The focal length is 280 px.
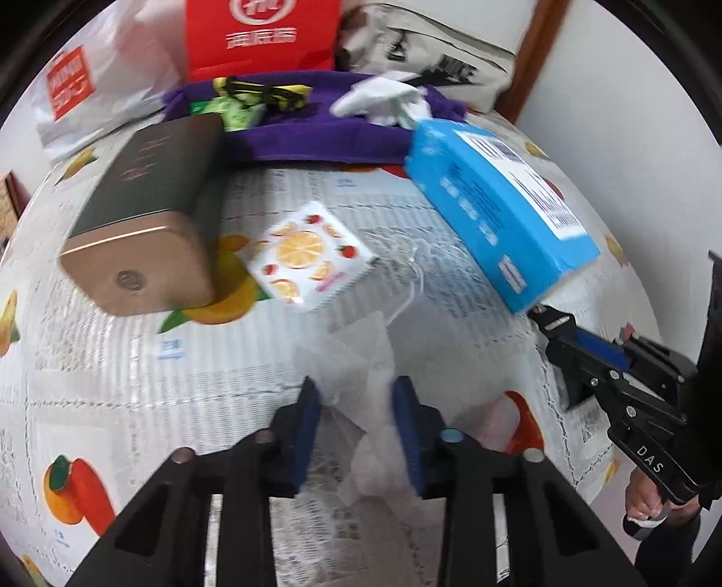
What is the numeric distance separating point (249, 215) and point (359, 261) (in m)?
0.084

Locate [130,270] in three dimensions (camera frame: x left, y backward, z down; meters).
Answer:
(0.105, -0.096, -0.020)

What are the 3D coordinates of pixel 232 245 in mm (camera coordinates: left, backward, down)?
(78, -159, -43)

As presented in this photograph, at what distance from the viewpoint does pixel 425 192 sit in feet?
0.684

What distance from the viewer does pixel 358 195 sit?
19.9 centimetres

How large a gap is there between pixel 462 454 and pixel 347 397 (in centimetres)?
6.6

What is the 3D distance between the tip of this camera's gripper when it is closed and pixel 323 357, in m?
0.021

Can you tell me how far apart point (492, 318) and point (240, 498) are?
16.8 cm

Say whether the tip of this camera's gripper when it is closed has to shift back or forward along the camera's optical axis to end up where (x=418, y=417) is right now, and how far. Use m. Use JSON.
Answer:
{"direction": "back", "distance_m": 0.041}

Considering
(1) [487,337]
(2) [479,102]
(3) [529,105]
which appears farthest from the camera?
(3) [529,105]

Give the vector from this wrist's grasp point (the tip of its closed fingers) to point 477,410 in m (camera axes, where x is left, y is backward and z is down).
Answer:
(-0.067, -0.005, 0.018)

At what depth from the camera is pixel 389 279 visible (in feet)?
0.545

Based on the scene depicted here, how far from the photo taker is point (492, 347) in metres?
0.155

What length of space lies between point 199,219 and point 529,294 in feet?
0.613

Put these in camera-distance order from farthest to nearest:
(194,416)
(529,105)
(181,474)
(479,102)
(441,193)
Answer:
(529,105)
(479,102)
(441,193)
(194,416)
(181,474)

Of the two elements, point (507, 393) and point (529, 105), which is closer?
point (507, 393)

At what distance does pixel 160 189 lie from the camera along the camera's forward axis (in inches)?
3.63

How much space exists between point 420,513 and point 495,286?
15.1 cm

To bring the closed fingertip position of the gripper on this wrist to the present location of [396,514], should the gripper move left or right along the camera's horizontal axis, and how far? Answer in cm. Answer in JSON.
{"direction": "right", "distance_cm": 1.9}

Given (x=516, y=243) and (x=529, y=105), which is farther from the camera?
(x=529, y=105)

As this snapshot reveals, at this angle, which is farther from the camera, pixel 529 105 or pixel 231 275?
pixel 529 105

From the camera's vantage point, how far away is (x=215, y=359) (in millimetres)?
125

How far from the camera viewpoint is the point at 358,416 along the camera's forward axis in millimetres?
120

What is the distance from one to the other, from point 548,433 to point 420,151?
22.5cm

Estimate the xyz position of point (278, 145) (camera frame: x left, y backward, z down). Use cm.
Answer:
(5.8, -17.5, -12.6)

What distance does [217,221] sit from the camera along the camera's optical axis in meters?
0.144

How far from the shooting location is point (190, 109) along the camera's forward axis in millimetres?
222
